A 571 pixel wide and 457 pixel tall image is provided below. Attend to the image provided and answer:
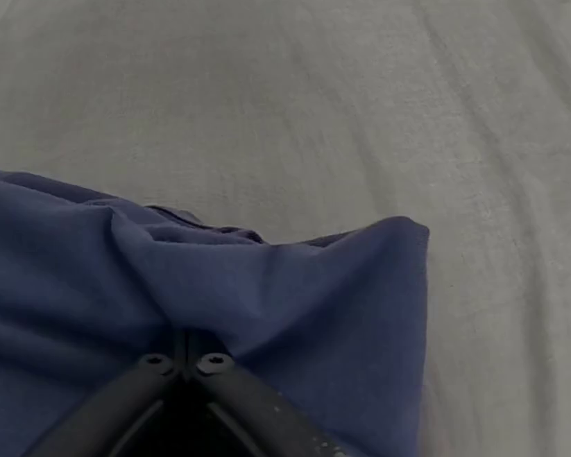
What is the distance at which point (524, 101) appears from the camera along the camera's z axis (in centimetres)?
20.7

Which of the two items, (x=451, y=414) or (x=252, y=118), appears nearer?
(x=451, y=414)

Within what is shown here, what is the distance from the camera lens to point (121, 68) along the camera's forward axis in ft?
0.65

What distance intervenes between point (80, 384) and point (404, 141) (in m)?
0.17

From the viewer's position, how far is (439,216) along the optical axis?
165mm

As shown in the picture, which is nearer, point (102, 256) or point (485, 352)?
point (102, 256)

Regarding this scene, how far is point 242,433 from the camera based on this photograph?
0.07 metres

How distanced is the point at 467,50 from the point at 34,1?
0.34 meters

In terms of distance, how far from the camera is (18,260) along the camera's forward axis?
113mm

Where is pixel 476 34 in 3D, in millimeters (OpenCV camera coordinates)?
(142, -127, 238)

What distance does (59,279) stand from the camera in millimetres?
114

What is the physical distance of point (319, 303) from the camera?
0.393ft

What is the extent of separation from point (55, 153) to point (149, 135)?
0.05m

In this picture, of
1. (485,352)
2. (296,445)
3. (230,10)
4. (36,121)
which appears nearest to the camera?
(296,445)

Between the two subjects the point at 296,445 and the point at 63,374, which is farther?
the point at 63,374

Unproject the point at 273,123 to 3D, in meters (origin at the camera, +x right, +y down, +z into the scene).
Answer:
(-0.005, -0.050, 0.184)

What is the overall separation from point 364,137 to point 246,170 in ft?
0.20

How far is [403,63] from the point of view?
215mm

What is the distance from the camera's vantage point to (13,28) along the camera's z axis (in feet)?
0.71

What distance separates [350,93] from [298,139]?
1.73 inches

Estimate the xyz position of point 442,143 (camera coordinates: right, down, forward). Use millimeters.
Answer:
(80, -39, 187)

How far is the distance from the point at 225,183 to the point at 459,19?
0.22m

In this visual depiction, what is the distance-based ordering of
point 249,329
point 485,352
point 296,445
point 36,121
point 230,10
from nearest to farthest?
point 296,445 < point 249,329 < point 485,352 < point 36,121 < point 230,10
